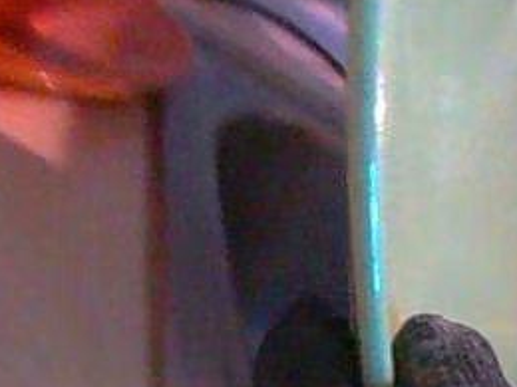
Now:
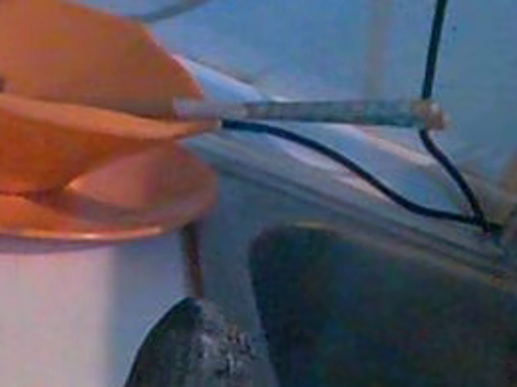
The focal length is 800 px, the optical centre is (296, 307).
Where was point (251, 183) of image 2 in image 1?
[228, 61]
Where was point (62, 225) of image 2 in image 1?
[19, 64]
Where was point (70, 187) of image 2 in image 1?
[33, 25]
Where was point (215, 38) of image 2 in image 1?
out of view
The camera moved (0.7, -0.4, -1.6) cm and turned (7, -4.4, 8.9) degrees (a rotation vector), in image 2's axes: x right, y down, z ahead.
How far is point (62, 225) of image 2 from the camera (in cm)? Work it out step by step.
Match in image 1: (19, 64)
Lens distortion: small
Without the rotation = (19, 64) rotated by (-7, 4.4, -8.9) degrees = (67, 210)
Disparity in y = 210 - 225 = -15 px
Pixels from centre = 210 - 307 = -97 px
Depth = (focal length * move down - pixels from centre * move ahead) / disparity = (800 * (-0.4) - (-97) * (-1.6)) / (-15) = (-320 - 155.2) / (-15) = -475.2 / (-15) = 31.7 cm
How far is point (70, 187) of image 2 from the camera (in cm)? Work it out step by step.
Match in image 1: (33, 25)
Lens distortion: small
Without the rotation = (33, 25) rotated by (-7, 4.4, -8.9) degrees = (76, 172)
Disparity in y = 172 - 187 = -15 px
Pixels from centre = 172 - 307 = -135 px
Depth = (focal length * move down - pixels from centre * move ahead) / disparity = (800 * (-0.4) - (-135) * (-1.6)) / (-15) = (-320 - 216) / (-15) = -536 / (-15) = 35.7 cm
